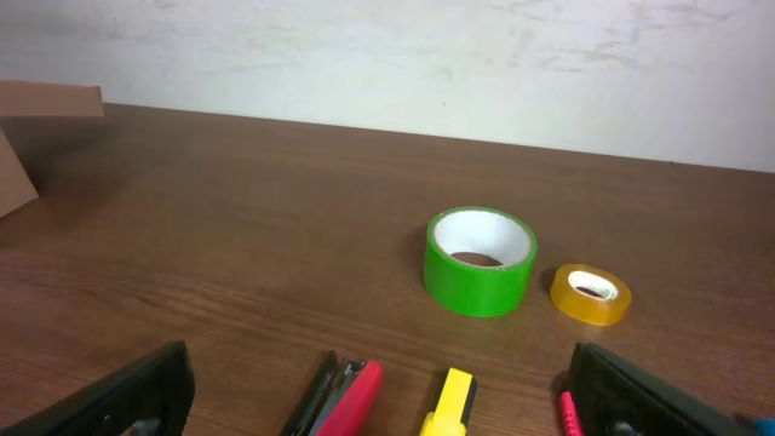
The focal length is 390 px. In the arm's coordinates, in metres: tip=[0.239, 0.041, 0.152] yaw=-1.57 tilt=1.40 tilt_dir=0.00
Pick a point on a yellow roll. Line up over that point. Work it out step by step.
Yellow roll: at (590, 294)
Spot straight below the gripper: below the picture
Gap right in the picture ≈ 0.162 m
Gap up in the picture ≈ 0.164 m
Picture right, in the arm's axes = (cos(yaw), sin(yaw)) = (cos(-1.57), sin(-1.57)) = (0.001, -1.000)
Picture up, in the arm's axes = (-sin(yaw), cos(yaw)) = (1.000, 0.001)
Move = gap right * picture right + gap up * picture up = 0.162 * (0.001, -1.000) + 0.164 * (1.000, 0.001) = (0.164, -0.162) m
New position = tip + move = (0.239, 0.041) + (0.164, -0.162) = (0.403, -0.121) m
Length of the move = sqrt(0.164^2 + (-0.162)^2) = 0.231 m
Lined up before moving (within 0.02 m)? 0.231 >= 0.02, so no
